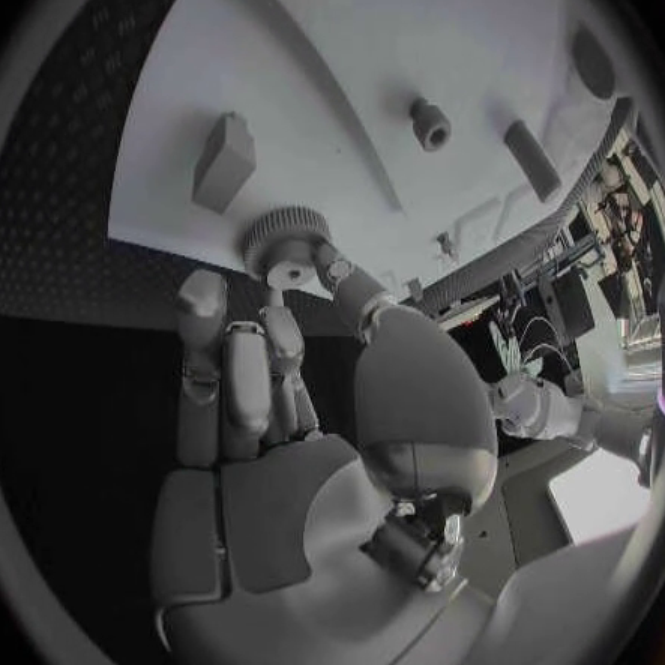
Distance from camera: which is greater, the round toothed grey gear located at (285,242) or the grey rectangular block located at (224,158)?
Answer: the round toothed grey gear
